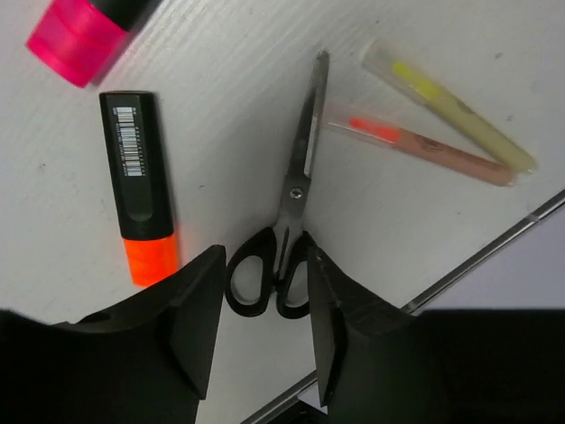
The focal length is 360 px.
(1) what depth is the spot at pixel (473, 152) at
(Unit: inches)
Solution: 7.8 in from the camera.
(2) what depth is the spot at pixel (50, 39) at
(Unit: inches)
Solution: 5.5 in from the camera.
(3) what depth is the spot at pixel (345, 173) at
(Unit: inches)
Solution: 7.7 in from the camera.
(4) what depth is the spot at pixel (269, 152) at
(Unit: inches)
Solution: 7.3 in from the camera.
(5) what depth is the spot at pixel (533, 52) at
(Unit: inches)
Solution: 7.0 in from the camera.
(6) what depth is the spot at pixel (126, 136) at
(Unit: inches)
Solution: 6.4 in from the camera.
